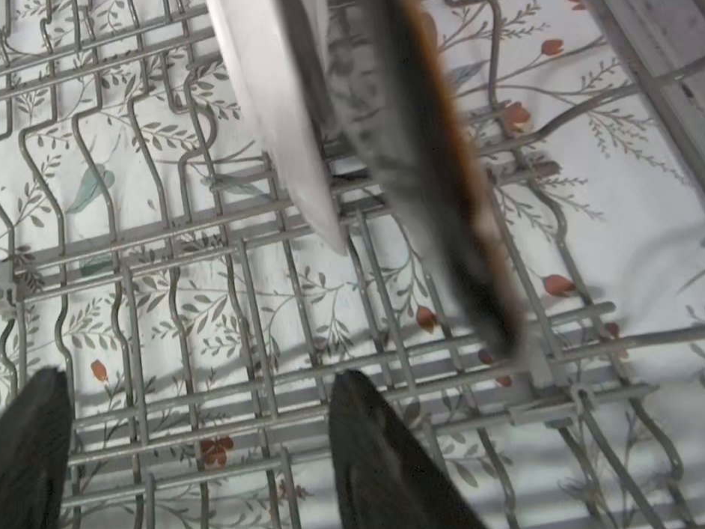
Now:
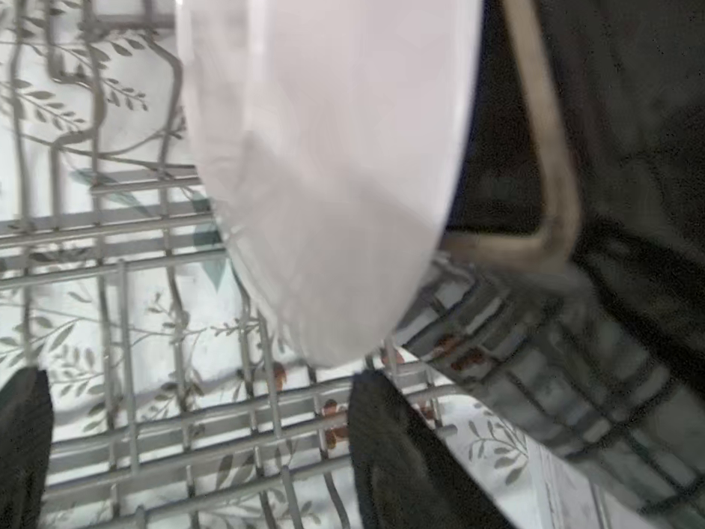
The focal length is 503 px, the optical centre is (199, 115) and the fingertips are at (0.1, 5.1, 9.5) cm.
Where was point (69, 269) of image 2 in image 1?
[203, 251]
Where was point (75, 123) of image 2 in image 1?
[195, 142]
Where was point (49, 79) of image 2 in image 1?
[173, 114]
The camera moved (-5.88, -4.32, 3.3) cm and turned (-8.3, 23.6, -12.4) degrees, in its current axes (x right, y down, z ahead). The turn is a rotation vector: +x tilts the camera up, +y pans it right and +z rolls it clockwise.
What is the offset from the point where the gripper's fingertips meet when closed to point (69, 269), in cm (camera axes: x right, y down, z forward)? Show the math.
Same point in image 1: (203, 251)
Lens distortion: small
Corrected for the turn = (203, 251) rotated by (8.3, -23.6, 12.4) degrees = (-36, 158)
Disparity in y = 158 - 269 = -111 px
Pixels from centre = 158 - 115 = 43 px
Depth = (focal length · move down - pixels from centre · move ahead) / disparity = (503 · (-4.32) - 43 · 3.3) / (-111) = (-2172.96 - 141.9) / (-111) = -2314.86 / (-111) = 20.9 cm
Right of the camera ≈ -5.3 cm
Down from the camera ≈ 5.9 cm
Offset = (right, down, depth) - fingertips = (-5.3, 5.9, 20.9) - (0.1, 5.1, 9.5) = (-5.4, 0.8, 11.4) cm
Between the fingers? no
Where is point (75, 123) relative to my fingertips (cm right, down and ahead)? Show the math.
Same point in image 1: (195, 142)
Lens distortion: small
Corrected for the turn = (195, 142) rotated by (8.3, -23.6, 12.4) degrees = (-23, 42)
Disparity in x = -23 - 75 = -98 px
Pixels from centre = -23 - 199 = -222 px
Depth = (focal length · move right - pixels from centre · move ahead) / disparity = (503 · (-5.88) - (-222) · 3.3) / (-98) = (-2957.64 - (-732.6)) / (-98) = -2225.04 / (-98) = 22.7 cm
Right of the camera = (x - centre x) · depth / focal length = (75 - 199) · 22.7 / 503 = -5.6 cm
Down from the camera = (y - centre y) · depth / focal length = (123 - 115) · 22.7 / 503 = 0.4 cm
Offset = (right, down, depth) - fingertips = (-5.6, 0.4, 22.7) - (0.1, 5.1, 9.5) = (-5.7, -4.7, 13.2) cm
Between the fingers? no
